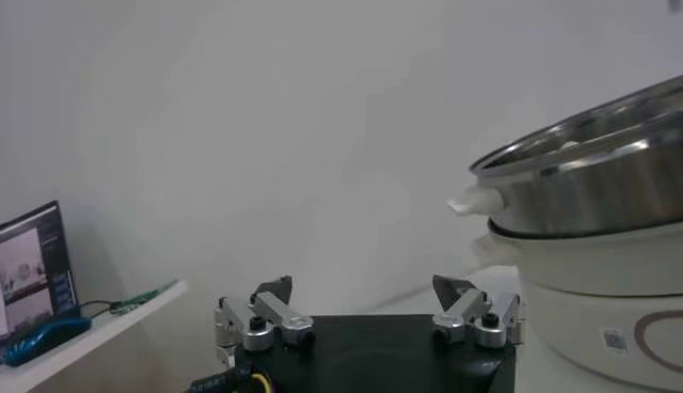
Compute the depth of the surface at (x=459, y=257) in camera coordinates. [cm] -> 69 cm.
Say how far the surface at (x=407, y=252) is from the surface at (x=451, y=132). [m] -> 0.25 m.
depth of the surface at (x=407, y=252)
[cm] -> 70 cm.
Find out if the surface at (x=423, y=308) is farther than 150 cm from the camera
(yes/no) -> No.
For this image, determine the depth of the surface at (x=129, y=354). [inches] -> 30 in.
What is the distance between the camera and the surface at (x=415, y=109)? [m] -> 0.66 m.
